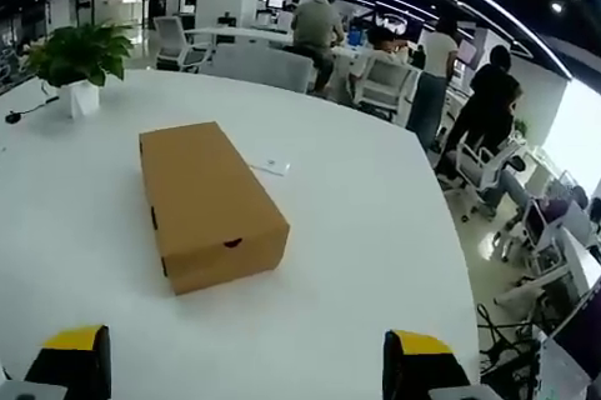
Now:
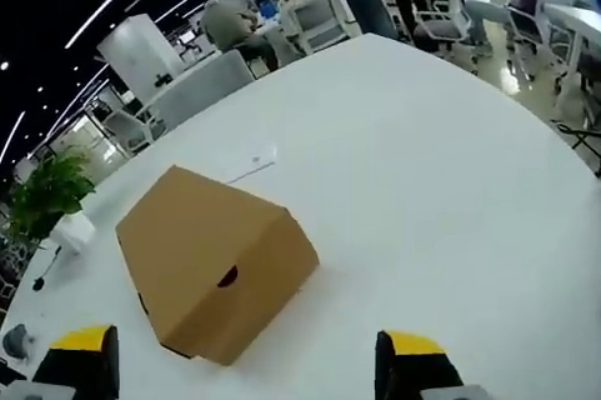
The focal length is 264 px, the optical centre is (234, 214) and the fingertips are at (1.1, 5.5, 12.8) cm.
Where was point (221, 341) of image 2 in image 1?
[191, 278]
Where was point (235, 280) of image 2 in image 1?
[235, 247]
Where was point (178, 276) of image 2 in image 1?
[194, 217]
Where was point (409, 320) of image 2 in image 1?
[316, 341]
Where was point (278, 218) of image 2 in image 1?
[282, 228]
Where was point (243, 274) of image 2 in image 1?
[240, 246]
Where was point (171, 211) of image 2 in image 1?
[202, 160]
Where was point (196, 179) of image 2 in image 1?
[230, 149]
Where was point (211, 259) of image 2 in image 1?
[225, 224]
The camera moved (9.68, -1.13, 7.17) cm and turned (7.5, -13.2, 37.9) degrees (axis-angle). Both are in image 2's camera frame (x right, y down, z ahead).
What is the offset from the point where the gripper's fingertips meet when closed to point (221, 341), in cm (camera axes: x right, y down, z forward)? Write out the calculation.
Match in image 1: (191, 278)
Lens distortion: small
With the camera's turn undone = (191, 278) rotated by (-7.5, 13.2, -37.9) degrees = (310, 308)
Shift in x = 310 − 221 = 89 px
Pixels from centre = 310 − 234 = 76 px
Depth = (focal length × move right − pixels from centre × move ahead) / shift = (264 × 9.68 − 76 × 7.17) / 89 = (2555.52 − 544.92) / 89 = 2010.6 / 89 = 22.6 cm
Right of the camera ≈ -1.2 cm
Down from the camera ≈ 11.8 cm
Offset = (right, down, depth) − fingertips = (-1.2, 11.8, 22.6) − (1.1, 5.5, 12.8) = (-2.3, 6.3, 9.8) cm
If I closed now, would that point be between the fingertips? no
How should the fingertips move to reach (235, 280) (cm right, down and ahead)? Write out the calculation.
Match in image 1: (235, 247)
Lens distortion: small
With the camera's turn undone = (235, 247) rotated by (-7.5, 13.2, -37.9) degrees = (326, 254)
Shift in x = 326 − 235 = 91 px
Pixels from centre = 326 − 234 = 92 px
Depth = (focal length × move right − pixels from centre × move ahead) / shift = (264 × 9.68 − 92 × 7.17) / 91 = (2555.52 − 659.64) / 91 = 1895.88 / 91 = 20.8 cm
Right of the camera = (x − centre x) × depth / focal length = (235 − 234) × 20.8 / 264 = 0.1 cm
Down from the camera = (y − centre y) × depth / focal length = (280 − 214) × 20.8 / 264 = 5.2 cm
Offset = (right, down, depth) − fingertips = (0.1, 5.2, 20.8) − (1.1, 5.5, 12.8) = (-1.0, -0.3, 8.0) cm
If I closed now, would that point be between the fingertips? no
